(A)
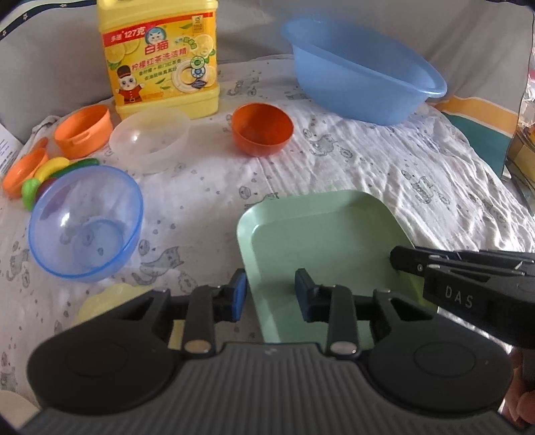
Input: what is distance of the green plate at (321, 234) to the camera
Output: ~7.5 inches
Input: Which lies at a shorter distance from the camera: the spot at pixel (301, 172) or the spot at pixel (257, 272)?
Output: the spot at pixel (257, 272)
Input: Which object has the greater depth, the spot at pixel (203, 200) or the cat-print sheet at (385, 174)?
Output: the cat-print sheet at (385, 174)
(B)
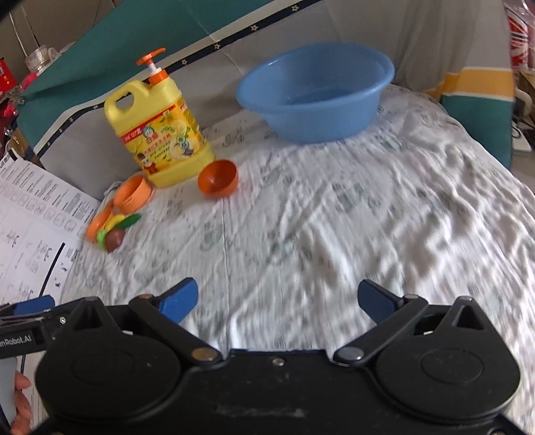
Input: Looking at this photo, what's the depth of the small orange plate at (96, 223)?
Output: ~19.1 inches
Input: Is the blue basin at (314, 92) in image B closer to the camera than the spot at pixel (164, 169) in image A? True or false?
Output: false
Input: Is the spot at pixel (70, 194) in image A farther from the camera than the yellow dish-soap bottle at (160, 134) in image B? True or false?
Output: false
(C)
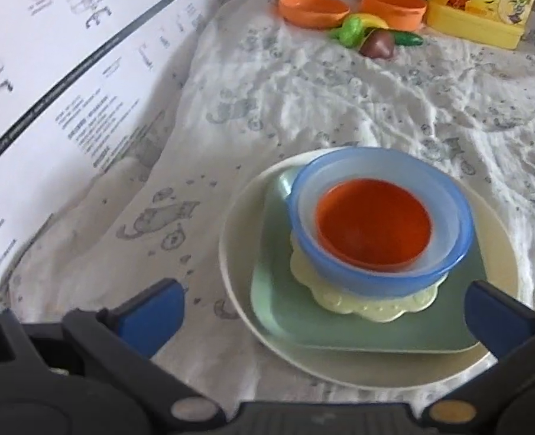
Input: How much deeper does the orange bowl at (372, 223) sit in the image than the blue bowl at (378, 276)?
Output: ~1.4 inches
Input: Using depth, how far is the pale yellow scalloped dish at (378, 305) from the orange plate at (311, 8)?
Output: ~17.3 inches
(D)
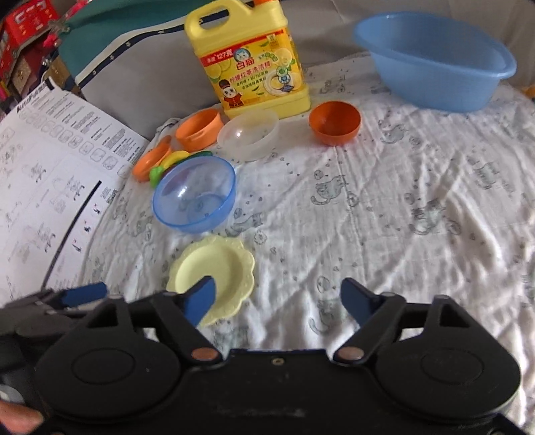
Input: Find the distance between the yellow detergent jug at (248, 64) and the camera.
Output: ~12.2 inches
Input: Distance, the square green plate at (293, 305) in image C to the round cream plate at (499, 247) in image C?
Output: ~5.4 inches
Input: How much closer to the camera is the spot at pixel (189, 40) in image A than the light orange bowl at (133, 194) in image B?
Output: 8.5 inches
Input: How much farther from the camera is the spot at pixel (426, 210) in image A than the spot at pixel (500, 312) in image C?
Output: 4.5 inches
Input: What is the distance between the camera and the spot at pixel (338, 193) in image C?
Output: ~9.6 inches
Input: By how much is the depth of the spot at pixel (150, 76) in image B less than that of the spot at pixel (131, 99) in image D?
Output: 7.7 inches
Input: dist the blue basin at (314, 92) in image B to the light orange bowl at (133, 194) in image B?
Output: ~17.0 inches
